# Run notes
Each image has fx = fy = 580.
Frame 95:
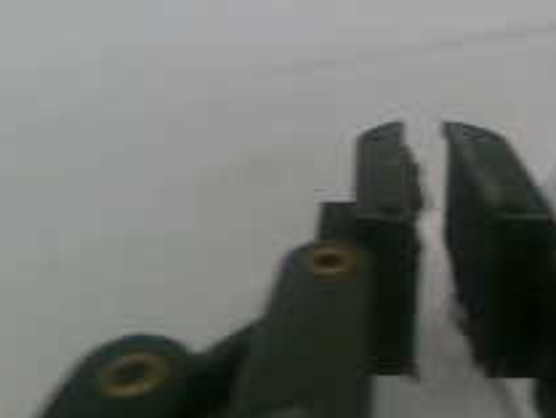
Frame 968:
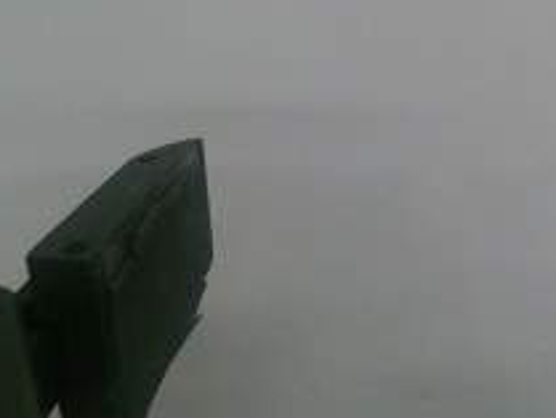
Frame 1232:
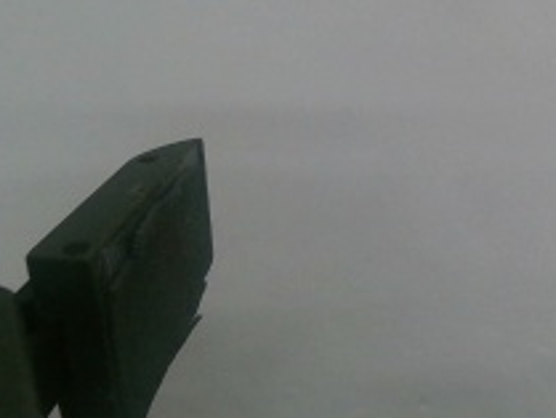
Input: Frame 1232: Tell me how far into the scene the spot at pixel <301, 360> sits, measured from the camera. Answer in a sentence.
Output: I'd say 0.126 m.
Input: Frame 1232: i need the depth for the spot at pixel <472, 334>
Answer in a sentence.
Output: It's roughly 0.130 m from the lens.
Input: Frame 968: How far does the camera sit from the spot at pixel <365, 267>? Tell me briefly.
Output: Depth: 0.136 m.
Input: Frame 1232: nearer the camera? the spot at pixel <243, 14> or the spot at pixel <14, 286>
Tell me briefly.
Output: Looks like the spot at pixel <14, 286>.
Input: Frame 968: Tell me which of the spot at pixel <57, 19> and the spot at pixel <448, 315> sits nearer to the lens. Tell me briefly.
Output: the spot at pixel <448, 315>
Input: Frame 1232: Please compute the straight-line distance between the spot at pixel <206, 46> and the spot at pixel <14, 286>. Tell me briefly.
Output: About 0.085 m.
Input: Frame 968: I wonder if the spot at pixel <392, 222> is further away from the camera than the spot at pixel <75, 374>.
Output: yes
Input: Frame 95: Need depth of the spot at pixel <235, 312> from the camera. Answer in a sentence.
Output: It's roughly 0.118 m from the lens.
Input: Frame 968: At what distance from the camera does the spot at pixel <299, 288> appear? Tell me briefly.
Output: About 0.133 m from the camera.
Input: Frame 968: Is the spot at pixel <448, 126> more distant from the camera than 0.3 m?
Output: no
